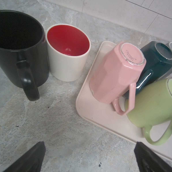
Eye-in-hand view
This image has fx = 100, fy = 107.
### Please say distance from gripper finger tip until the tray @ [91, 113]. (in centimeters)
Around 12.1cm, I'd say.

